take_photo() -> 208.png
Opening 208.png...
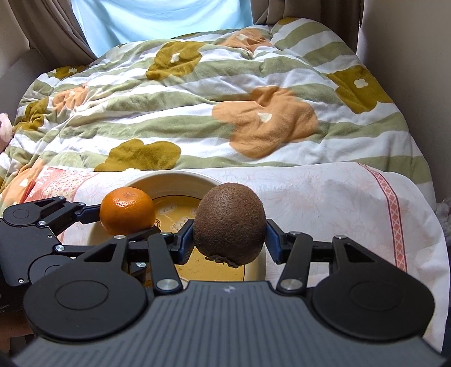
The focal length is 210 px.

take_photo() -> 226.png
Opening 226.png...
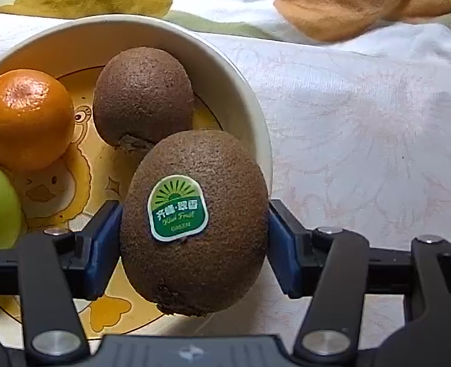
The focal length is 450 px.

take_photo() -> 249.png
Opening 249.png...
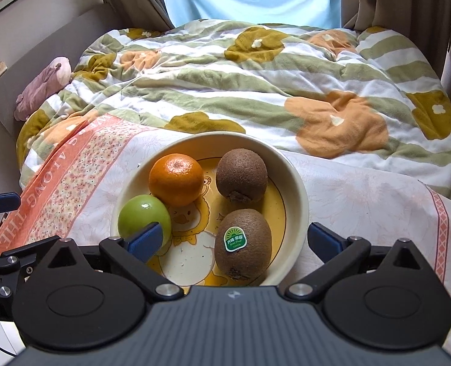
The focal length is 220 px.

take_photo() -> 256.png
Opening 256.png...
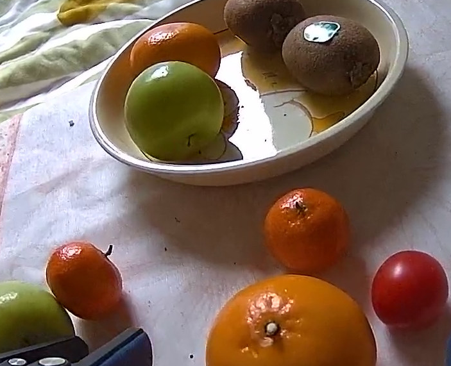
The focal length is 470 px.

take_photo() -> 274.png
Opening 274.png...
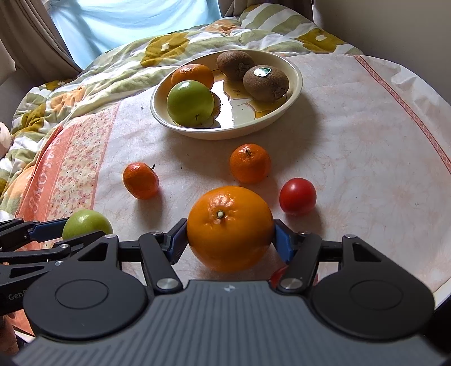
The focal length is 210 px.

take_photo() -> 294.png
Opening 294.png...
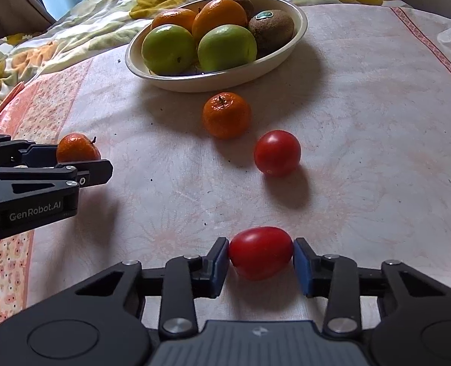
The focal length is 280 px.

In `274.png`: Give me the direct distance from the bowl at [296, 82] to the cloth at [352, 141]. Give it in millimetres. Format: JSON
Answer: {"estimate_mm": 99}
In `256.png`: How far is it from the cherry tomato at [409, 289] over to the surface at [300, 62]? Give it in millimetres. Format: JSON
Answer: {"estimate_mm": 151}
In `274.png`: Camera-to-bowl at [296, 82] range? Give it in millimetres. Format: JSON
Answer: {"estimate_mm": 233}
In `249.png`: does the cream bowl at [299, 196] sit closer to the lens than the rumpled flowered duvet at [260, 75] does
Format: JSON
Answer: {"estimate": true}
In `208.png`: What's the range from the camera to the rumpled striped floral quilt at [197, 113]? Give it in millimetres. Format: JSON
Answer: {"estimate_mm": 569}
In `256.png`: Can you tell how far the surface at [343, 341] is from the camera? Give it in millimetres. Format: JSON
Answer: {"estimate_mm": 145}
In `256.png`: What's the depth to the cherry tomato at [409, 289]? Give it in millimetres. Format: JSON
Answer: {"estimate_mm": 168}
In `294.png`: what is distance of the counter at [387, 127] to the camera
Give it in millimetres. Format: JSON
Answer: {"estimate_mm": 199}
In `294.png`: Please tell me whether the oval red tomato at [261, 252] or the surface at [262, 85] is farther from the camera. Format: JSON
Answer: {"estimate": "surface at [262, 85]"}
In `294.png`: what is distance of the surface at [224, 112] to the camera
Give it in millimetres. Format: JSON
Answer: {"estimate_mm": 201}
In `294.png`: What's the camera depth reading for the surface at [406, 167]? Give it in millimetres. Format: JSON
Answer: {"estimate_mm": 176}
